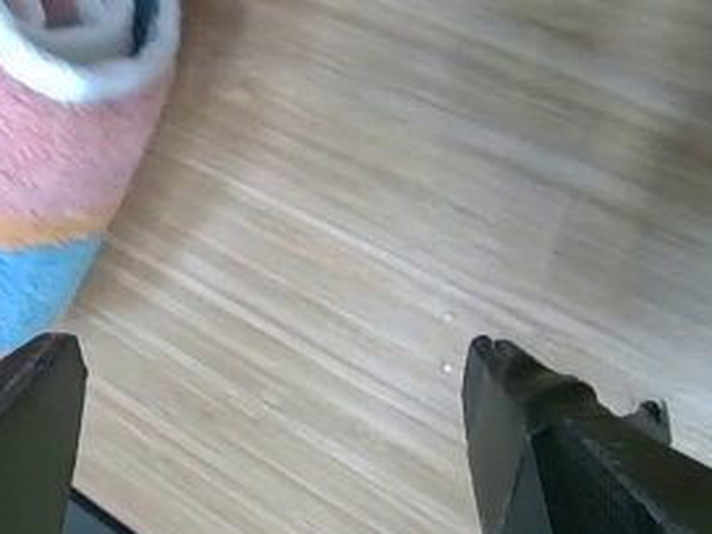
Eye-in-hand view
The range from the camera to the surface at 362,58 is 16.2 centimeters.
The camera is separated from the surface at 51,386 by 12.5 centimeters.
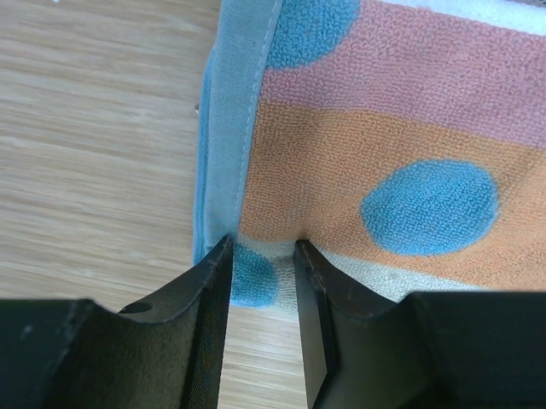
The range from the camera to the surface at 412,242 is 13.6 centimeters.
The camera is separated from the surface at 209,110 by 12.3 centimeters.
